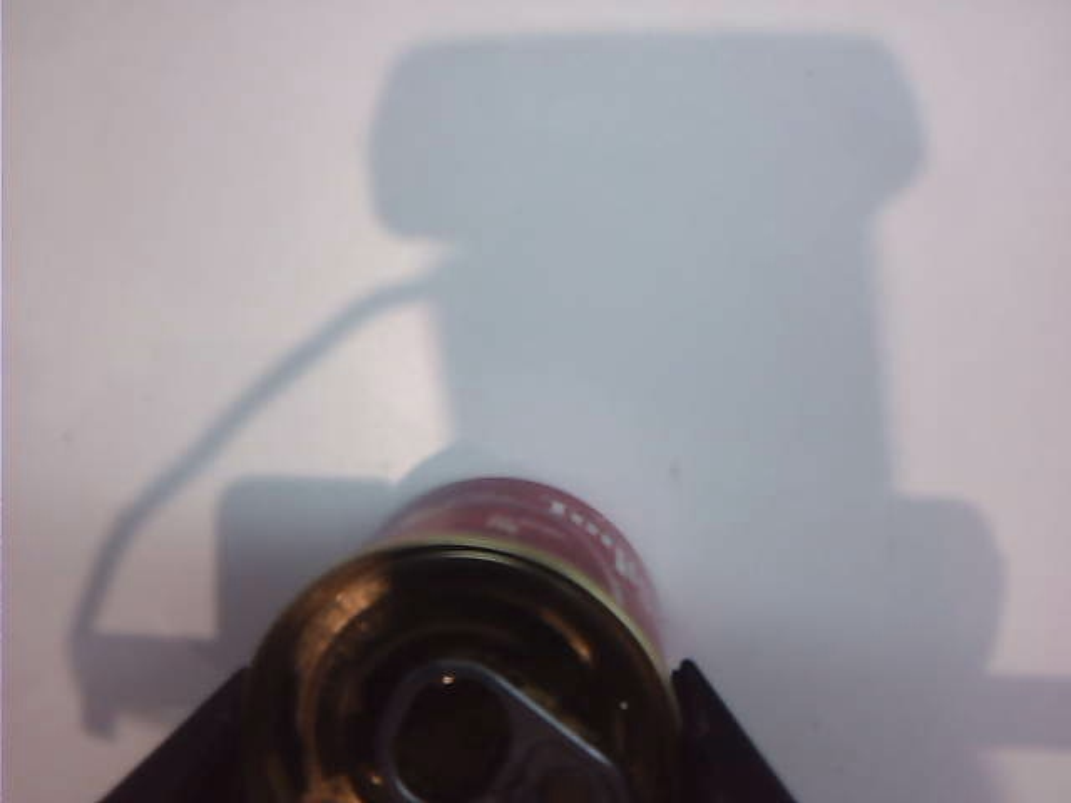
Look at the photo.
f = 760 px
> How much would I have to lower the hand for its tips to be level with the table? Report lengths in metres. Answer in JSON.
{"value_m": 0.035}
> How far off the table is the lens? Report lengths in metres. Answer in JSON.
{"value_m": 0.124}
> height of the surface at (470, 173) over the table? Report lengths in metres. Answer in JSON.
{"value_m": 0.000}
